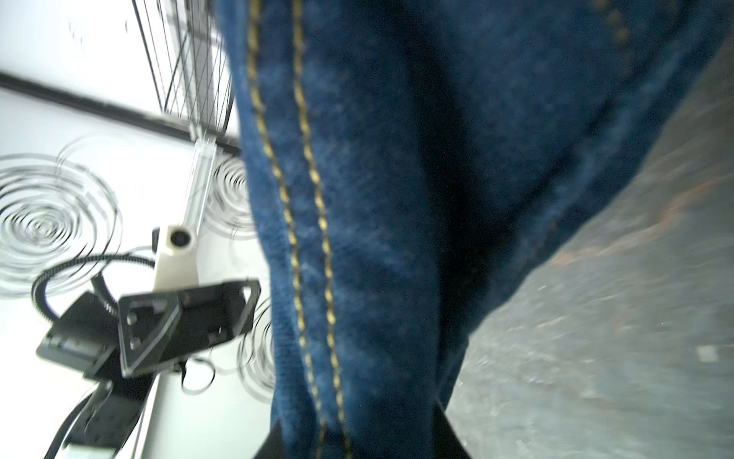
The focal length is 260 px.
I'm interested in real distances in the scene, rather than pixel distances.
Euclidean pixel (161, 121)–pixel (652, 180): 1066 millimetres
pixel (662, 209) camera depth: 186 millimetres
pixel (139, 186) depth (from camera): 750 millimetres
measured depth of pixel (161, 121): 794 millimetres
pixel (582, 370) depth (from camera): 210 millimetres
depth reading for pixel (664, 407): 170 millimetres
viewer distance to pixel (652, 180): 193 millimetres
